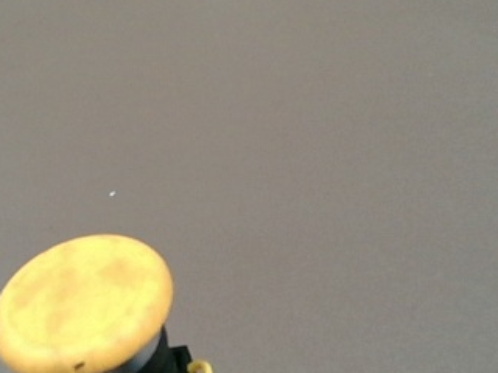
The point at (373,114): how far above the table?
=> 0.0 cm
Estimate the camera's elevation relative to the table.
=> 17.1 cm
